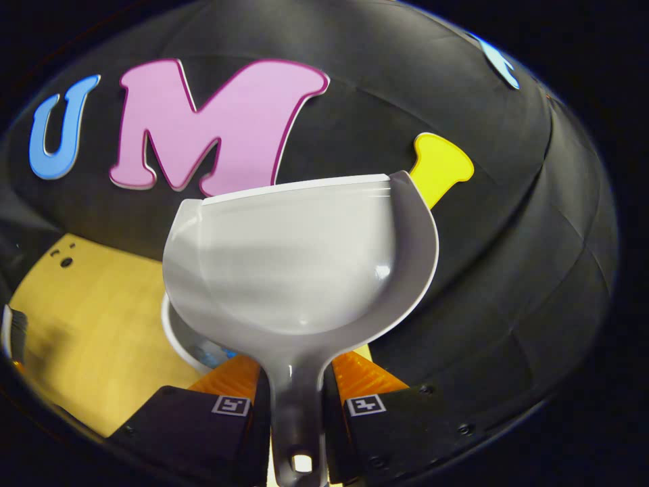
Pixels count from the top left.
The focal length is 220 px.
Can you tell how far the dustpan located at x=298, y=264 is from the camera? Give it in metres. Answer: 0.156
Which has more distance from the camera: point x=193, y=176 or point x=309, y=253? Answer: point x=193, y=176
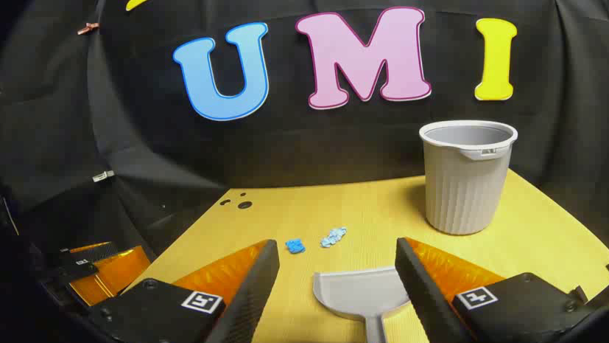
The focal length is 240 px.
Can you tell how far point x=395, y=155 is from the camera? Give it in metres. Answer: 0.771
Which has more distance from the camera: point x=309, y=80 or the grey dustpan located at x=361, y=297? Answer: point x=309, y=80
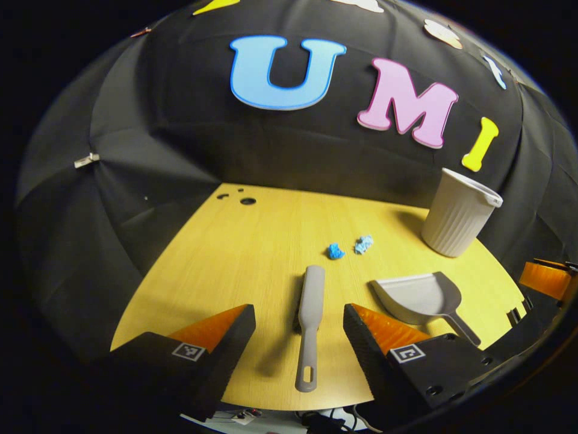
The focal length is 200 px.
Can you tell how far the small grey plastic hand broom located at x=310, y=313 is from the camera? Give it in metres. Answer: 0.216
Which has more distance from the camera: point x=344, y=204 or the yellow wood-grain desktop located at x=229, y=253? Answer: point x=344, y=204
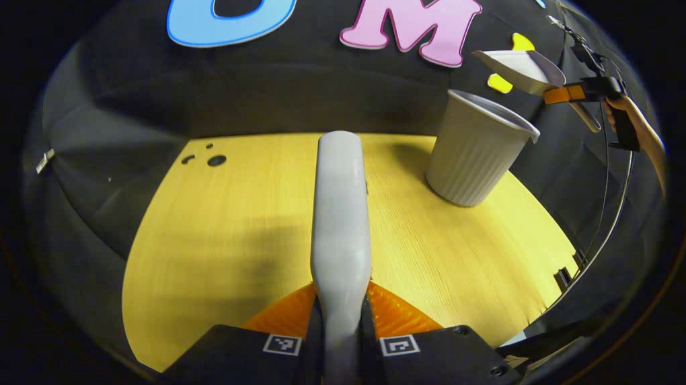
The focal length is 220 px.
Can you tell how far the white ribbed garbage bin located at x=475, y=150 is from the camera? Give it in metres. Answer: 0.357
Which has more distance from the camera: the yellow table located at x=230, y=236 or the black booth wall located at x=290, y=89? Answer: black booth wall
